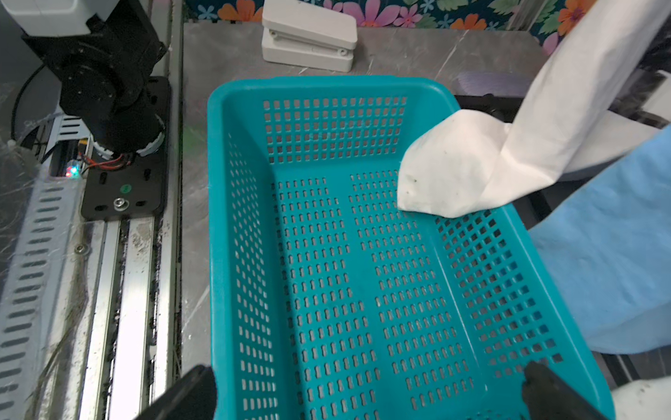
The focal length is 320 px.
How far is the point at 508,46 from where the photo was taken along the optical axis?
2.200 ft

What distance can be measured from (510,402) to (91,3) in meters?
0.46

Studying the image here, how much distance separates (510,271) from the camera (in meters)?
0.28

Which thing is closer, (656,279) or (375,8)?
(656,279)

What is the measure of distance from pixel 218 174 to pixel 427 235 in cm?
24.7

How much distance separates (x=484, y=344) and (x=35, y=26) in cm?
44.8

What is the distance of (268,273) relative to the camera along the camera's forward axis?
31.7cm

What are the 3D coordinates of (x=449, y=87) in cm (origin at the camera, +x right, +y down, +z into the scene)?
(20.8, -20.7, 55.0)

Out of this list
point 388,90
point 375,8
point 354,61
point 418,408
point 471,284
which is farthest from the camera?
point 375,8

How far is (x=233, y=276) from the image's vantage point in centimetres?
23.2

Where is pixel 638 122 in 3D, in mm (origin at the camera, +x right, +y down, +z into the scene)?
(286, -77, 274)

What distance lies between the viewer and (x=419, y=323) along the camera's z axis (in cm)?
32.7

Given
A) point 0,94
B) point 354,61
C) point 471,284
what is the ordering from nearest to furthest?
point 471,284 → point 0,94 → point 354,61

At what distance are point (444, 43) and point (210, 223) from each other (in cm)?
58.8

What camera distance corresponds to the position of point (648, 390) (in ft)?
0.92

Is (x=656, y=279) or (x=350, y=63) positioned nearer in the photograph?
(x=656, y=279)

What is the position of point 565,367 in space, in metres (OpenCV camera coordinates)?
(0.175, 0.112, 0.229)

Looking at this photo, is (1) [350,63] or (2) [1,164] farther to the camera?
(1) [350,63]

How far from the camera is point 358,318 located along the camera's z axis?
0.32 m

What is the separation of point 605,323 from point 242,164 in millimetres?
362

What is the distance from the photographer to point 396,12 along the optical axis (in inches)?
25.74

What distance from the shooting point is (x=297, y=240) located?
359mm

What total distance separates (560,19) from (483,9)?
0.558 ft
